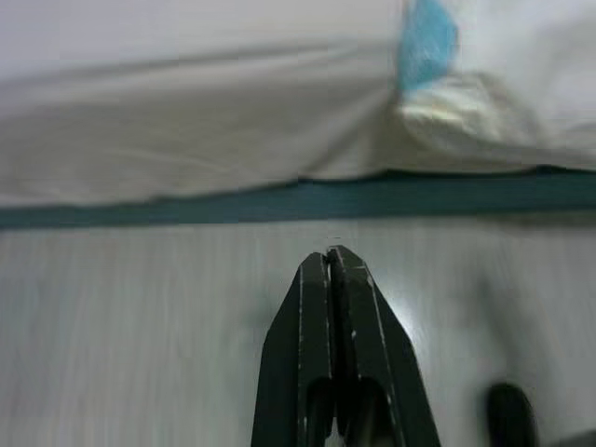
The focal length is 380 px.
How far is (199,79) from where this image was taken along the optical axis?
0.344 meters

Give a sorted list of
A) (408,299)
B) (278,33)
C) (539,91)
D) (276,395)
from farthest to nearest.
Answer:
1. (408,299)
2. (278,33)
3. (539,91)
4. (276,395)

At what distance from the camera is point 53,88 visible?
1.164 ft

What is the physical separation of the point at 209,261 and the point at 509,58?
61.6cm

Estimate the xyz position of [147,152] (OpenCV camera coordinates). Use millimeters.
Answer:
(-175, -80, 415)

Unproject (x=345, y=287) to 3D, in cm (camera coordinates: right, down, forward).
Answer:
(0.8, 1.3, 8.2)

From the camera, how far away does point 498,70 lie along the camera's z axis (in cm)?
27.9

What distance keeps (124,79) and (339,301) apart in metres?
0.353

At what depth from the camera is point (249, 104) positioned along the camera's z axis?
0.358 m

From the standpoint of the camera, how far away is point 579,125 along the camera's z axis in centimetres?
29.8

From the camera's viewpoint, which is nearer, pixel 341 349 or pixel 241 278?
pixel 341 349

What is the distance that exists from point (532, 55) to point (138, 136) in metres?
0.356

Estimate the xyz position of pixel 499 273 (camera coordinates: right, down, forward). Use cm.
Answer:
(34.7, 8.7, 68.5)

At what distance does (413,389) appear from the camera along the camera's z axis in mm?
65

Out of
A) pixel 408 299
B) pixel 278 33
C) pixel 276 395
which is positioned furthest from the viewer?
pixel 408 299

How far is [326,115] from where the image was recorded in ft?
1.229

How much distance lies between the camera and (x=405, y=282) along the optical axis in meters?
0.686

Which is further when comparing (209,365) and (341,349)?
(209,365)

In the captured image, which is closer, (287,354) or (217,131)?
(287,354)

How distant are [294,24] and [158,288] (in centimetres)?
58.7

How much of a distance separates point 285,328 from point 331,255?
2.9 centimetres

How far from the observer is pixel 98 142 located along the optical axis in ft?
1.300

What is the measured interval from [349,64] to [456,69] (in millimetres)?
92
